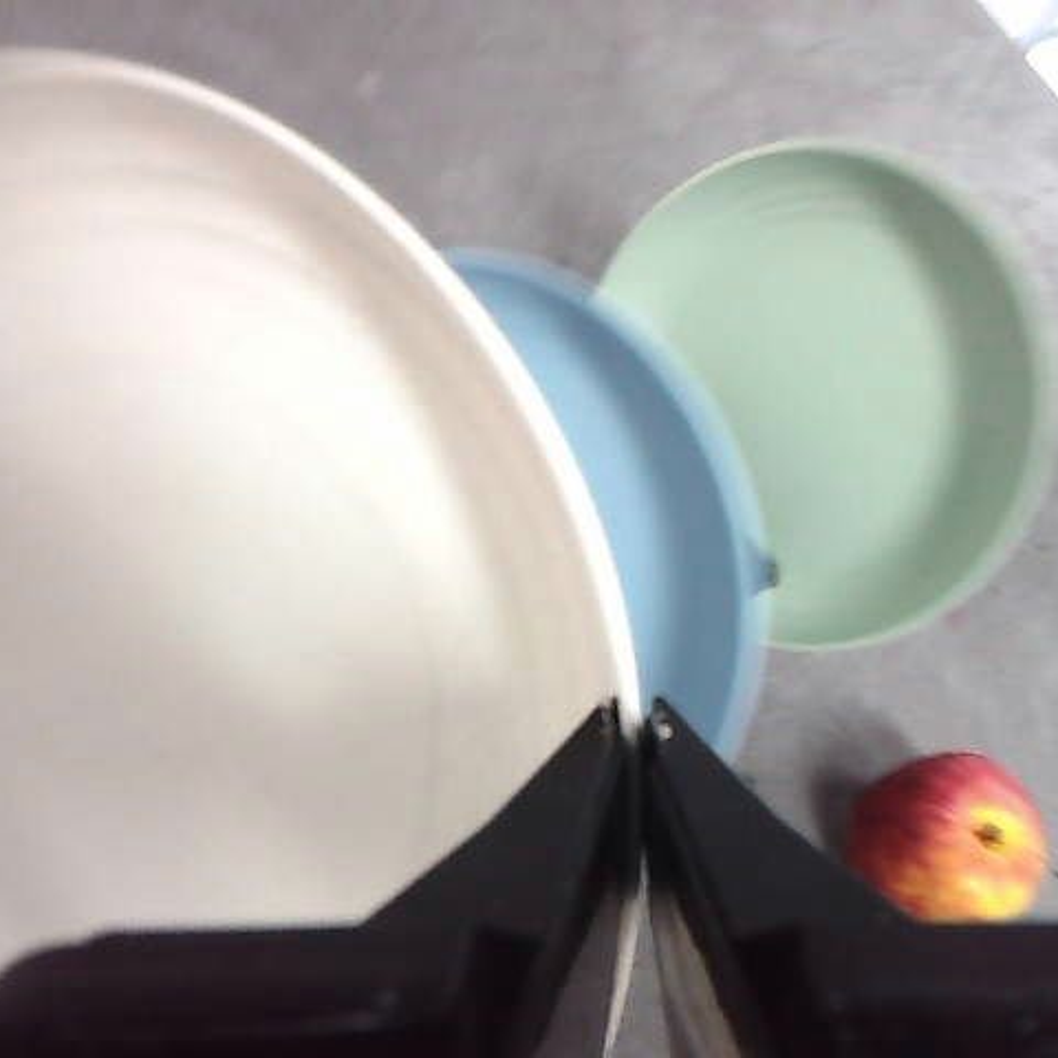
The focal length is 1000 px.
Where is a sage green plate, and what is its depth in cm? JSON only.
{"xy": [854, 320], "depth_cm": 39.7}
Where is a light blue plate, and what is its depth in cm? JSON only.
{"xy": [649, 439], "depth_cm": 28.6}
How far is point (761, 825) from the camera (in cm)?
9.5
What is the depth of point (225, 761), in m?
0.17
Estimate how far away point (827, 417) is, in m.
0.41
